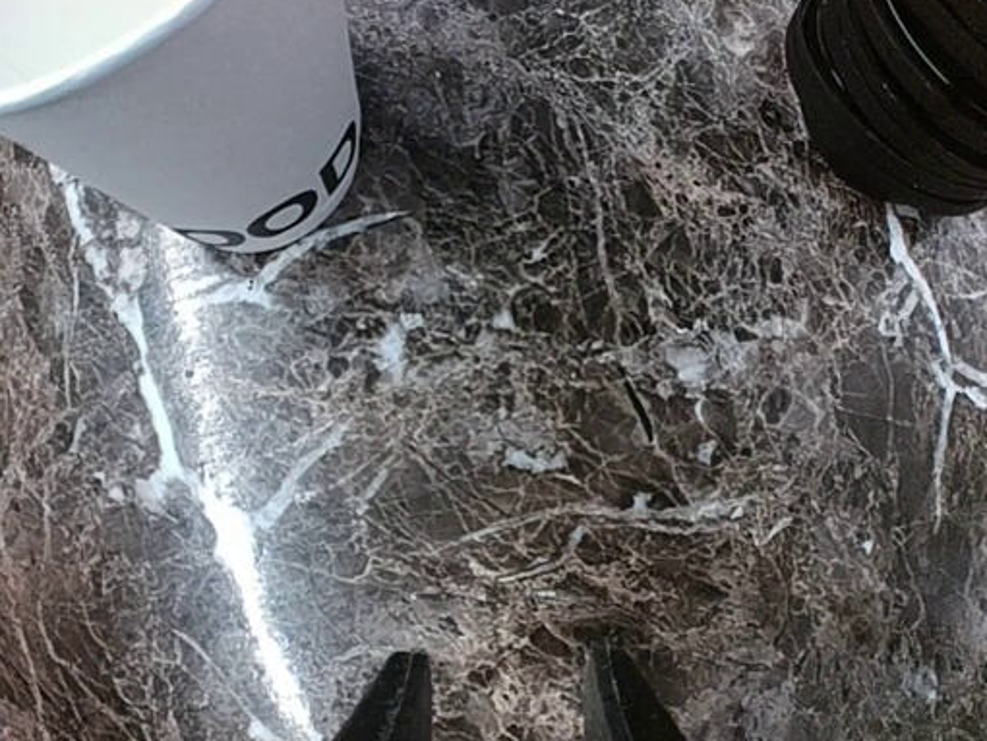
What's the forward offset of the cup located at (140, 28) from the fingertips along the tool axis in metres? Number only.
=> 0.018
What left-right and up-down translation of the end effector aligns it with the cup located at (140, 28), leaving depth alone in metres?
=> left by 0.047, then up by 0.094
